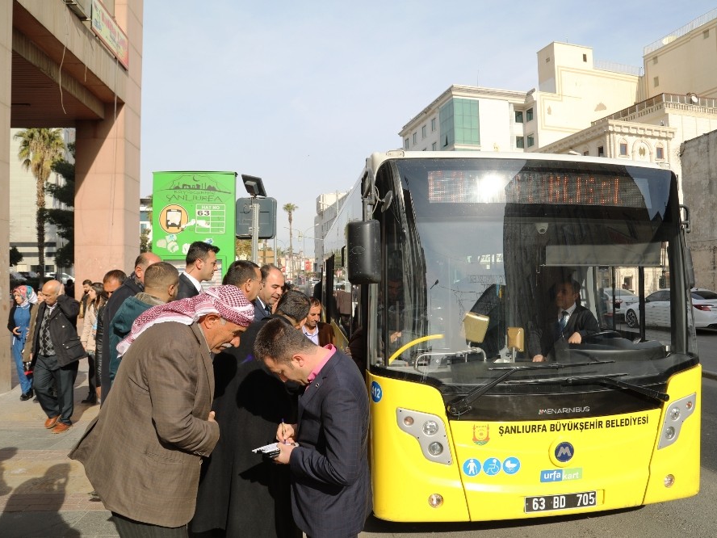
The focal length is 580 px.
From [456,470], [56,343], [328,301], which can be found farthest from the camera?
[328,301]

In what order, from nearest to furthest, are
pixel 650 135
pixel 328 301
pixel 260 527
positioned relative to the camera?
pixel 260 527
pixel 328 301
pixel 650 135

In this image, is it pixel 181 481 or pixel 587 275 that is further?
pixel 587 275

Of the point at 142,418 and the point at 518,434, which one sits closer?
the point at 142,418

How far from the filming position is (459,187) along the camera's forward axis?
4247 mm

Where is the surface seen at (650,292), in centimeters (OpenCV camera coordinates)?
(243, 19, 476)

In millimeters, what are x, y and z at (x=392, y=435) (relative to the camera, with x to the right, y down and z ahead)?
(228, 1105, 3822)

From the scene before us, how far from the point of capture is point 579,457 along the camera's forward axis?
152 inches

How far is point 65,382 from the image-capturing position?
7.28 m

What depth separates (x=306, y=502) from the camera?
8.59ft

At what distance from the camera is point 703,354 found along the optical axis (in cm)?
1385

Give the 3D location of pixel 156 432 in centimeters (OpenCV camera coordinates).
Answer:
(-86, 70, 248)

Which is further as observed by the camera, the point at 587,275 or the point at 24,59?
the point at 24,59

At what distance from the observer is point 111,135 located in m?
15.3

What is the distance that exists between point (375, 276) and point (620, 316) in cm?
225

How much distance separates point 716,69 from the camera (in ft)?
159

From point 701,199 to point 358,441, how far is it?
30.0 metres

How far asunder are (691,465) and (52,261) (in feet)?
246

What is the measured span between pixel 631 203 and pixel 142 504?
12.9ft

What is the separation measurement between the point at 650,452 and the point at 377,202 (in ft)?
8.61

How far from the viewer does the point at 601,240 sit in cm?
433

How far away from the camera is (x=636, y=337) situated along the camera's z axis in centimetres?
464

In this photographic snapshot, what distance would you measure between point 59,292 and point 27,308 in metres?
2.72
